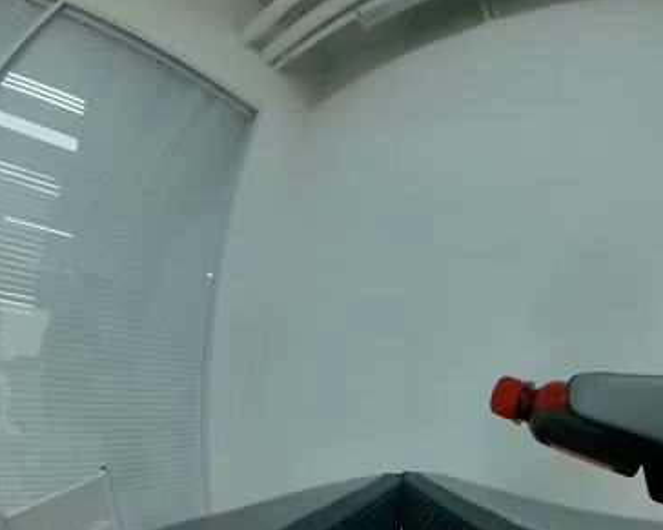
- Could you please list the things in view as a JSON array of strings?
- ["dark bottle with a red cap", "gripper", "white wall", "glass panel with horizontal blinds", "pipes near the ceiling", "white object at the lower left"]
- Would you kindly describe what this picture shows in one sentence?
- A gripper's grey and black parts hold a dark, red-capped bottle on its side in front of a plain white wall, with a large glass panel and blinds to the left and pipes overhead.
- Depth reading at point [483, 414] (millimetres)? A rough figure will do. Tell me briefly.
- The scene depth at point [483, 414] is 521 mm.
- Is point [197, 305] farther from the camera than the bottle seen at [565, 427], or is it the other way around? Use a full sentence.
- Between point [197, 305] and the bottle seen at [565, 427], the more distant from the lens is point [197, 305].
